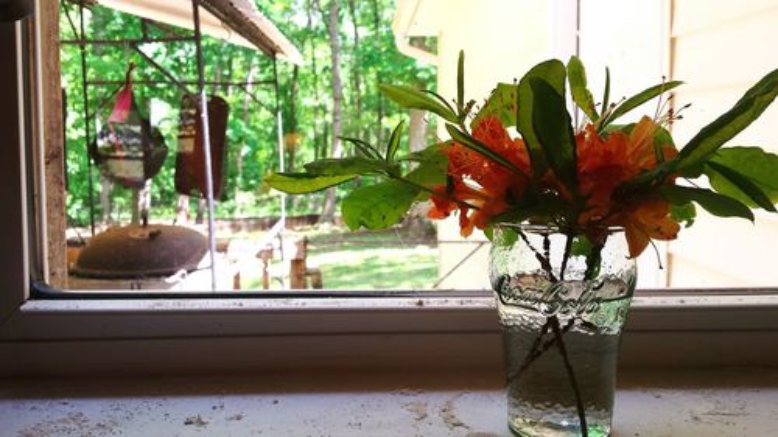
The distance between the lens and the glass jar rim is 63.9 cm.
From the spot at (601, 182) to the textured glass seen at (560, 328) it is 9.4 cm.
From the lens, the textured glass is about 65.0 cm away.
